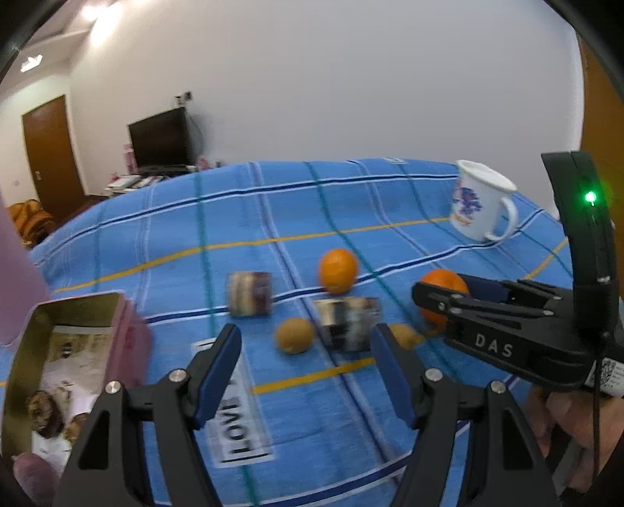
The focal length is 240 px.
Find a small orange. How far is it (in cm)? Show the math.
Pixel: (339, 265)
Opposite edges: (318, 271), (357, 271)
Size in the image = 357 - 318 = 39 px
Actual size ≈ 3.4 cm
Distance from the camera = focal length * actual size / size in the image = 240 * 3.4 / 39 = 20.9 cm
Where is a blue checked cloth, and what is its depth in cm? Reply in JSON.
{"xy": [341, 447], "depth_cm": 10.8}
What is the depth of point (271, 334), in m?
0.174
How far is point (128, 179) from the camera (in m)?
1.551
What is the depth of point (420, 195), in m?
0.329
